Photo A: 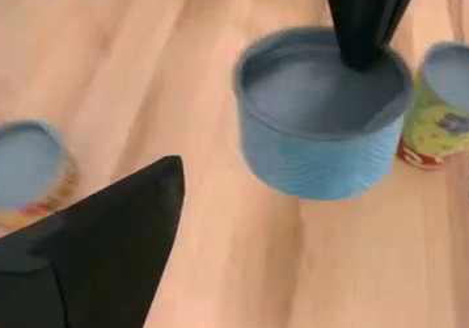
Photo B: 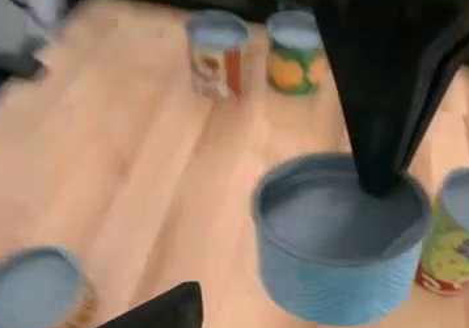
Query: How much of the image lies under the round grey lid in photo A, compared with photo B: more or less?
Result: More.
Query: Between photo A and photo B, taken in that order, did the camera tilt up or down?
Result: Up.
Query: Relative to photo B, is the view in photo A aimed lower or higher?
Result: Lower.
